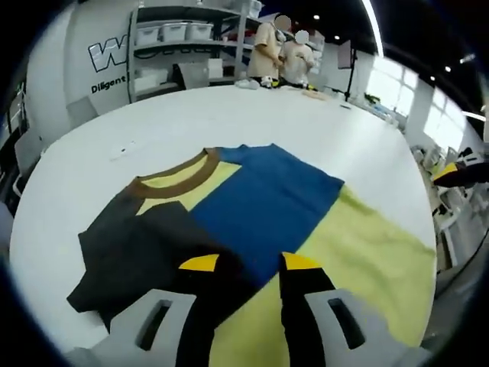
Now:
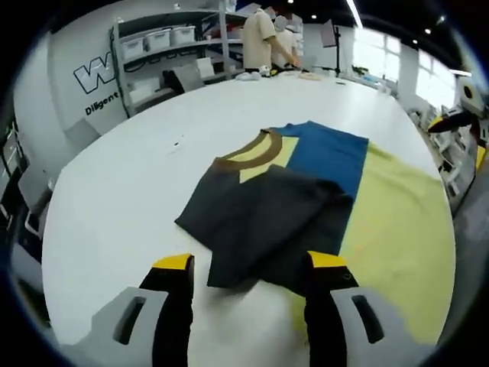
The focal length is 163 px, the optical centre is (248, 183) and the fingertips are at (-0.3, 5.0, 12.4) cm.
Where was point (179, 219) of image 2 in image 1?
[82, 234]
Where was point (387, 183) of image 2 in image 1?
[344, 257]
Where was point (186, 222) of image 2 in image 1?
[85, 240]
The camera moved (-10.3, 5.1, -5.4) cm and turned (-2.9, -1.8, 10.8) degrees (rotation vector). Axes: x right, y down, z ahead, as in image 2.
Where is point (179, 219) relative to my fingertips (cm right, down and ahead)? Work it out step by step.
Match in image 1: (82, 234)
Lens distortion: too large to triangulate
Estimated depth ≈ 17.3 cm
Right of the camera ≈ -7.9 cm
Down from the camera ≈ 4.1 cm
Offset = (right, down, depth) − fingertips = (-7.9, 4.1, 17.3) − (-0.3, 5.0, 12.4) = (-7.6, -0.9, 4.9) cm
Is that point where the fingertips would close? no
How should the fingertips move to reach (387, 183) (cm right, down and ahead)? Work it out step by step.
Match in image 1: (344, 257)
Lens distortion: too large to triangulate
Estimated depth ≈ 19.1 cm
Right of the camera ≈ 22.7 cm
Down from the camera ≈ -0.1 cm
Offset = (right, down, depth) − fingertips = (22.7, -0.1, 19.1) − (-0.3, 5.0, 12.4) = (23.0, -5.1, 6.7) cm
Is that point where the fingertips would close? no
